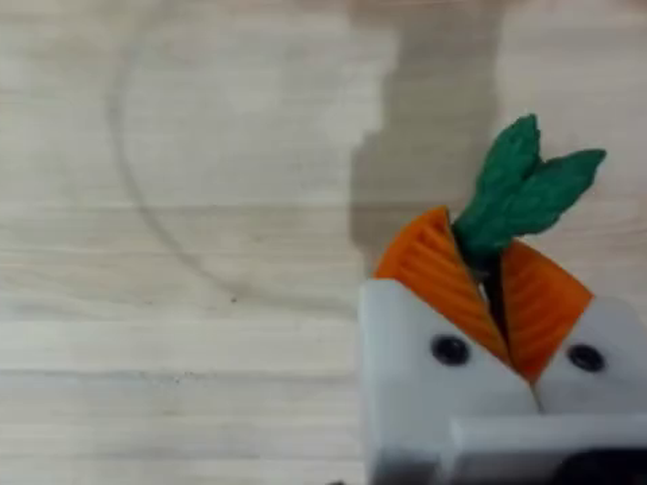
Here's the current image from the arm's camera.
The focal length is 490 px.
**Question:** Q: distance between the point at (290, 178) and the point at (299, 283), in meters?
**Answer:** Close to 0.078 m.

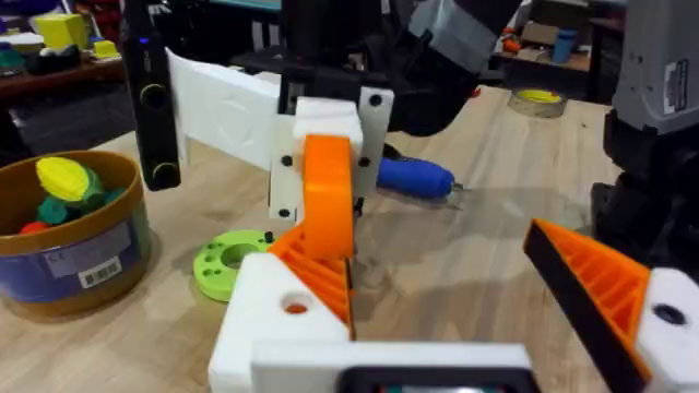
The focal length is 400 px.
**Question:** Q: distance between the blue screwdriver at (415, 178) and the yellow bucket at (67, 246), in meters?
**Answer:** Close to 0.363 m.

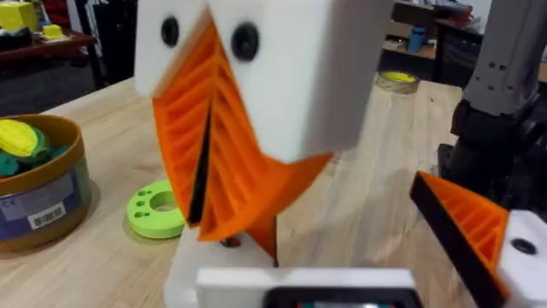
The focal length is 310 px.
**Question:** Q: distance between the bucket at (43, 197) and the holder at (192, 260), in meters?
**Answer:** Close to 0.239 m.

